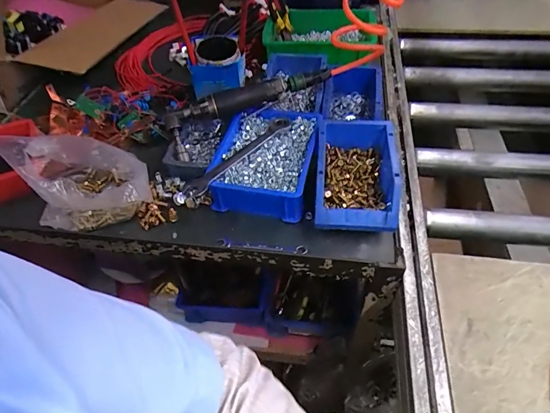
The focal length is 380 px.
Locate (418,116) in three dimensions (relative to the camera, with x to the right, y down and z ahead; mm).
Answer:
(290, -182, 763)

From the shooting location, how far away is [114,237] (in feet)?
1.813

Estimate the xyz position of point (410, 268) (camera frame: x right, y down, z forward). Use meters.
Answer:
(0.182, 0.084, 0.510)

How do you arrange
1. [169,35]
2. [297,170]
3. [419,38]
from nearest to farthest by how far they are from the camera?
[297,170], [169,35], [419,38]

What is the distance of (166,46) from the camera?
874mm

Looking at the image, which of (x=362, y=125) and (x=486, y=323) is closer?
(x=486, y=323)

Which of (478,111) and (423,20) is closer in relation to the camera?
(478,111)

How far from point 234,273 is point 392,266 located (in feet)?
1.547

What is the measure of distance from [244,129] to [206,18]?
0.386 m

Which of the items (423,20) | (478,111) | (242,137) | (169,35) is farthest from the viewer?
(423,20)

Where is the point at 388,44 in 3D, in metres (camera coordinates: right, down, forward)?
(0.275, -0.391, 0.913)

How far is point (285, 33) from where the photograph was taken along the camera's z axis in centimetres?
83.2

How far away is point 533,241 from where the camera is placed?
58.4 centimetres

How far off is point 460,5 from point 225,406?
1.225 m

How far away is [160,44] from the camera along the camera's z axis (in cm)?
87.1

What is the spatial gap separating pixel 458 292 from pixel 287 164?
0.296m

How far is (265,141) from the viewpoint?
598mm

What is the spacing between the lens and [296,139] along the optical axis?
1.992ft

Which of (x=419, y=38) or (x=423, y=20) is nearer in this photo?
(x=419, y=38)

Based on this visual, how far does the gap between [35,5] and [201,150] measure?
2.679ft

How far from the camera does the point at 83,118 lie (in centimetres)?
68.4

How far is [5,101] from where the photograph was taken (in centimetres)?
81.7

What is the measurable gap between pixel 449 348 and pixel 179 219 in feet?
1.325
